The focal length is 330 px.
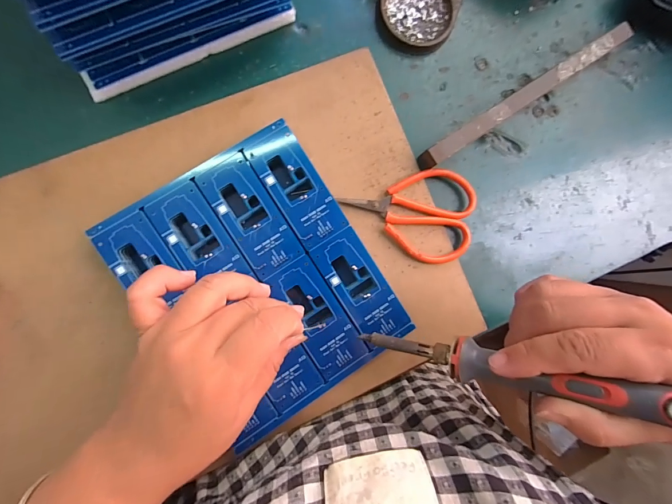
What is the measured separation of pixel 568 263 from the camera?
11.84 inches

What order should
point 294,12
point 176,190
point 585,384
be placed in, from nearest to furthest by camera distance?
1. point 585,384
2. point 176,190
3. point 294,12

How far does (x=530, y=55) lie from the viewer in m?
0.299

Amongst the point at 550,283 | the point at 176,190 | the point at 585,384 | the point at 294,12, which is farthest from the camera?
the point at 294,12

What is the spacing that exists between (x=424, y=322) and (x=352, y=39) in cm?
24.8

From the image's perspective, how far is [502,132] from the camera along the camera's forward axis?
295 millimetres

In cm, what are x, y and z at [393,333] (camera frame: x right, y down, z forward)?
(4.5, 6.4, 25.6)

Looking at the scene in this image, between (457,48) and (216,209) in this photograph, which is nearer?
(216,209)

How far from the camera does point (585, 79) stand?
0.303 m

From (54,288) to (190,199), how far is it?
0.121 metres

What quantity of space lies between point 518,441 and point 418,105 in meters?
0.267

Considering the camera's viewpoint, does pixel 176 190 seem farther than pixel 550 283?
Yes

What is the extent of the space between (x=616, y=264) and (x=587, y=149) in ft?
0.360

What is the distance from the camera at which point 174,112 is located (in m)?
0.258

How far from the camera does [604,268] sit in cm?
30.4

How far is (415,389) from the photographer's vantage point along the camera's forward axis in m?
0.266

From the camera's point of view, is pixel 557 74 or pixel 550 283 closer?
pixel 550 283

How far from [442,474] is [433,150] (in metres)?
0.223

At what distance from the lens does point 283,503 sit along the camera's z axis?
17.3 centimetres

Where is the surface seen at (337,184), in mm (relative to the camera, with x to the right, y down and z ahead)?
(1, -55, 271)

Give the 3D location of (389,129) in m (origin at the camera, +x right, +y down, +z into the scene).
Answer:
(0.046, -0.104, 0.279)

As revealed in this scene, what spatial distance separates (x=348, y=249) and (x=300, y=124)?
0.360 ft

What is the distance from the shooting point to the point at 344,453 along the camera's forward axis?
0.645 ft
